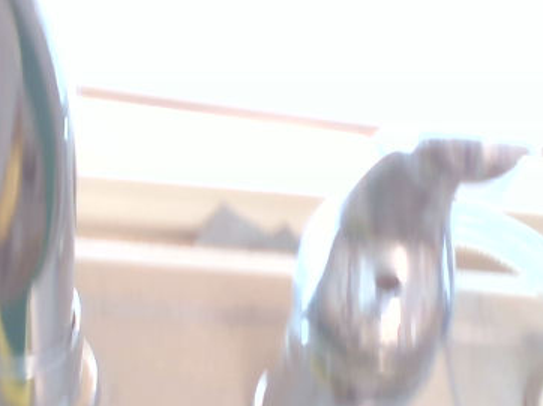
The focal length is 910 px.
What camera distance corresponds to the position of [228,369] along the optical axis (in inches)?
12.64

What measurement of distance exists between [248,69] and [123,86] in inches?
2.46

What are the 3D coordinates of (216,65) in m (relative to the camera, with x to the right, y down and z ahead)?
(-0.027, -0.068, 0.447)

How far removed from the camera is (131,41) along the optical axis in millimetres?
430

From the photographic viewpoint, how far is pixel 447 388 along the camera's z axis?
1.097 ft

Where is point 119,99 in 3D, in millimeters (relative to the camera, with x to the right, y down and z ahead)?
(-77, -52, 455)

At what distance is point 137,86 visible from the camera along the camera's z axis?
0.450 meters

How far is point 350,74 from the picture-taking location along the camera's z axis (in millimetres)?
460

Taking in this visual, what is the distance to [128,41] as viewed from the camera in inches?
16.94

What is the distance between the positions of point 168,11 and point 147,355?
17.6cm

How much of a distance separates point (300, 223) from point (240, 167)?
0.048 m

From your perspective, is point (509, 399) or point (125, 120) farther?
point (125, 120)

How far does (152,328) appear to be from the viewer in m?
0.324

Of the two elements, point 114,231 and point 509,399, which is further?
point 114,231

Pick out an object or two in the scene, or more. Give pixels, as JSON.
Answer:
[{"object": "spout", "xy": [15, 200]}, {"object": "handle", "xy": [374, 306]}]

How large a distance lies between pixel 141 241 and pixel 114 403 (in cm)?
20.2

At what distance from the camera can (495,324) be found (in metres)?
0.355
